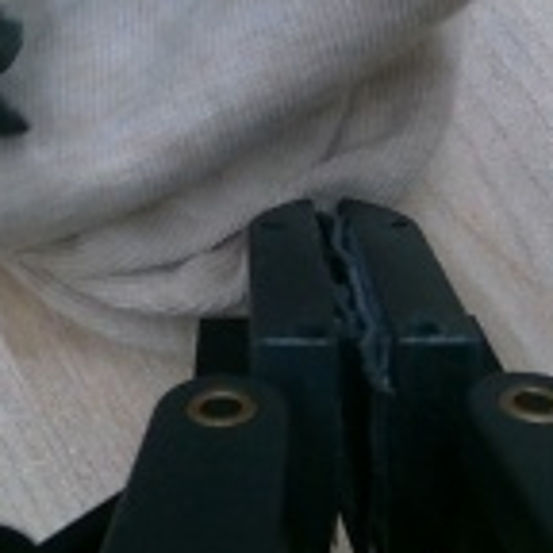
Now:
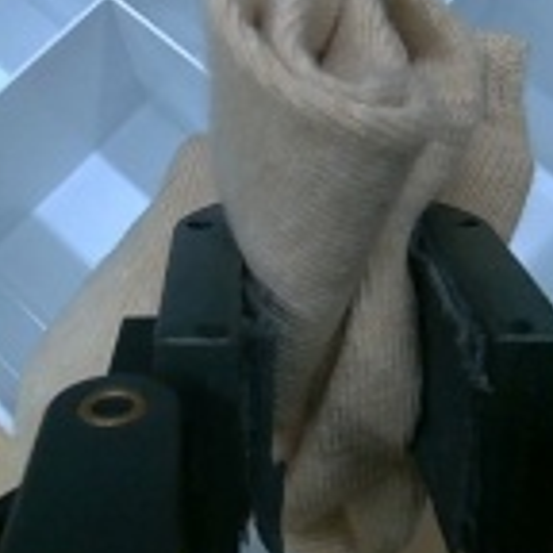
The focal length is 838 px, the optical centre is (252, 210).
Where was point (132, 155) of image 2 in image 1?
out of view
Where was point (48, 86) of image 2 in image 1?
out of view
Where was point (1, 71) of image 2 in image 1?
out of view
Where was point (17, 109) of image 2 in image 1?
out of view
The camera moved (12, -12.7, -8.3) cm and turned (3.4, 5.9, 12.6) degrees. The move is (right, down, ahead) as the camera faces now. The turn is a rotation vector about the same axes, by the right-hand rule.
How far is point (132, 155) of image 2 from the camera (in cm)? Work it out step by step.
Match in image 1: out of view, so can't triangulate
Depth by eye ≈ 24.1 cm
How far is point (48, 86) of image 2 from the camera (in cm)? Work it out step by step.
Match in image 1: out of view, so can't triangulate
Depth by eye ≈ 20.3 cm
